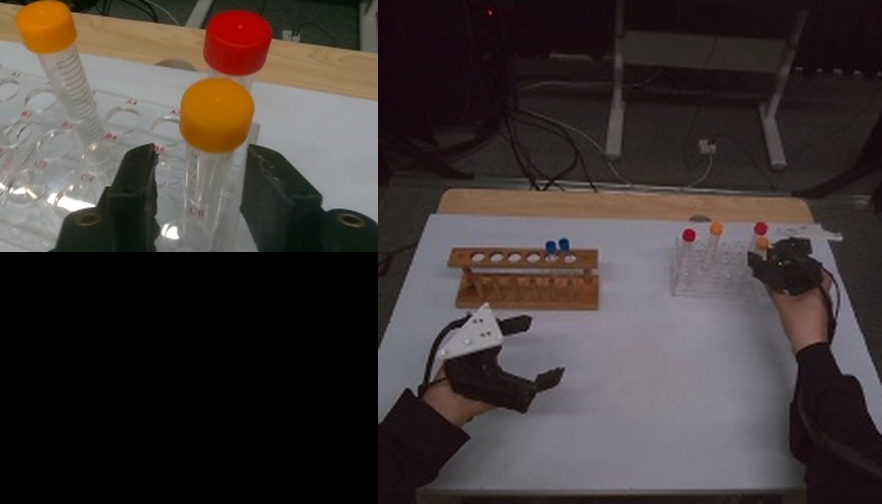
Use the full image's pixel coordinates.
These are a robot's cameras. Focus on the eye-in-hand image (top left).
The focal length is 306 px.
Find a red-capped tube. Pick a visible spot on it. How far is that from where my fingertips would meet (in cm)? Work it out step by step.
Where the fingertips would meet: at (194, 171), depth ~ 11.2 cm
Red-capped tube: at (238, 44), depth ~ 9.0 cm
Ahead = object depth - fingertip depth = 9.0 - 11.2 = -2.2 cm
Right of the fingertips ~ 1.2 cm
Down from the fingertips ~ -3.9 cm
Distance = sqrt(ahead**2 + right**2 + down**2) = sqrt((-2.2)**2 + 1.2**2 + (-3.9)**2) = 4.6 cm
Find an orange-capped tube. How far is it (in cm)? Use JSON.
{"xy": [215, 136], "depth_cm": 8.7}
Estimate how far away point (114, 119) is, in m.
0.15
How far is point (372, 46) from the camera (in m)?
1.22
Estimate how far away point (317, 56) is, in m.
0.32
